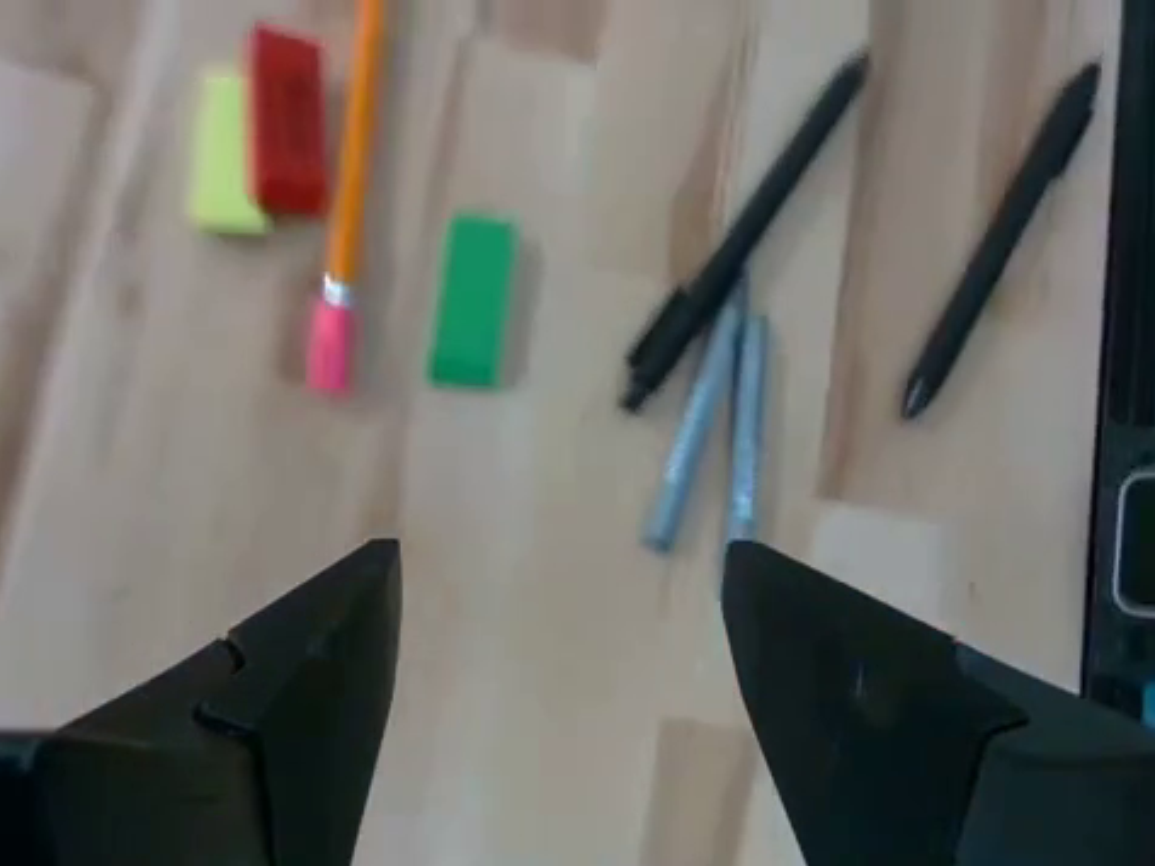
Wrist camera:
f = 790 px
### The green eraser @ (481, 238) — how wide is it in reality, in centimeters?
1.9 centimeters wide.

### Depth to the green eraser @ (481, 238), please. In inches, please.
About 8.9 inches.

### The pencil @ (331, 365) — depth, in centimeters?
It's about 21.3 centimeters away.

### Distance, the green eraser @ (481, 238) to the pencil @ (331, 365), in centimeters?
My estimate is 5.7 centimeters.

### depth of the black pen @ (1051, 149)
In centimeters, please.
25.8 centimeters.

